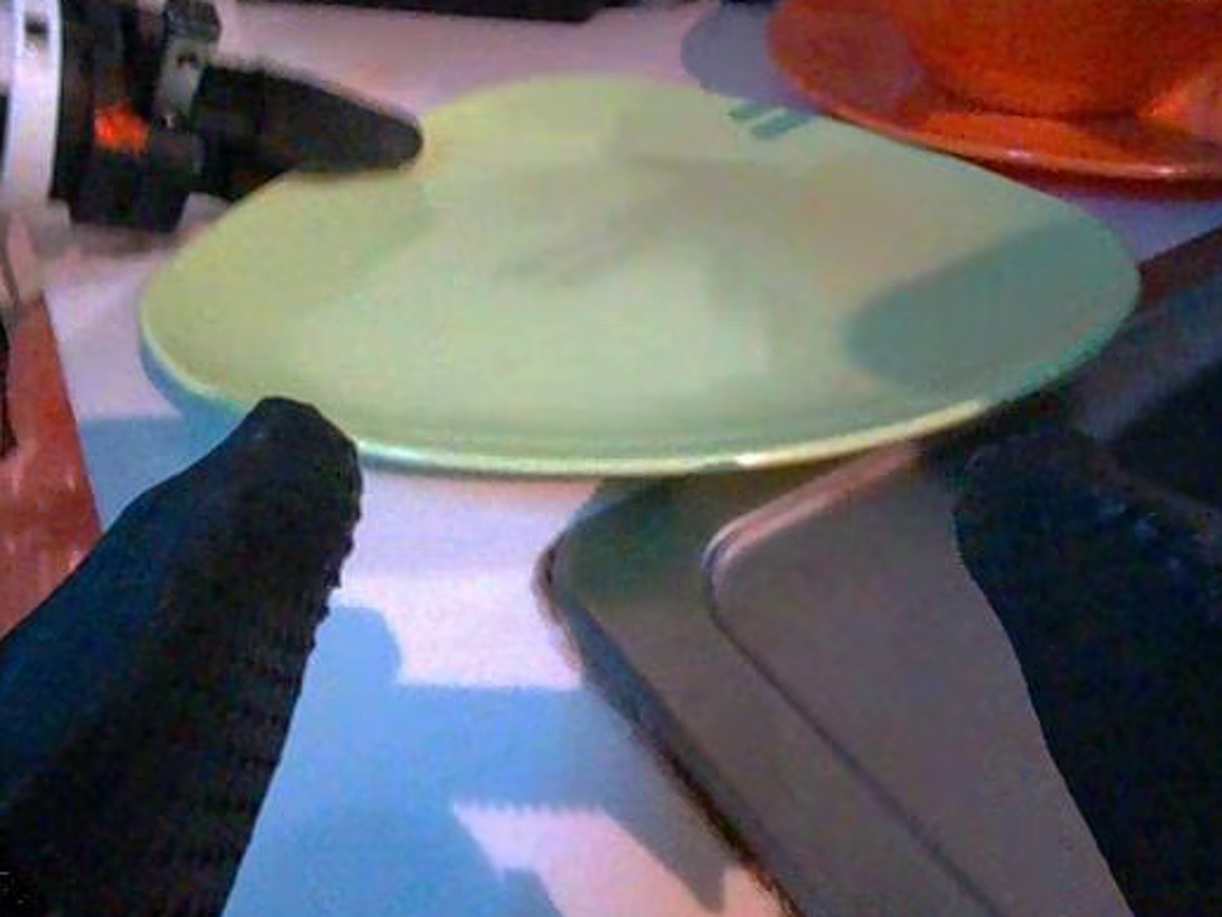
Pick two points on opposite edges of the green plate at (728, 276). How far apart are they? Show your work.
Physical size ≈ 24.2 cm
Edges: (157, 276), (1135, 276)
Size in pixels = 1135 - 157 = 978 px
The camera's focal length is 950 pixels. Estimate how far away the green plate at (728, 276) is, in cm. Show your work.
Distance from the camera = focal length × physical size / size in pixels = 950 × 24.2 / 978 = 23.5 cm
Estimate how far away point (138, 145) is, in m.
0.261
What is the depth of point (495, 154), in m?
0.322
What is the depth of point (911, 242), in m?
0.256
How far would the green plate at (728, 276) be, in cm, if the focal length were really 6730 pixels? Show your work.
Distance from the camera = focal length × physical size / size in pixels = 6730 × 24.2 / 978 = 166.5 cm
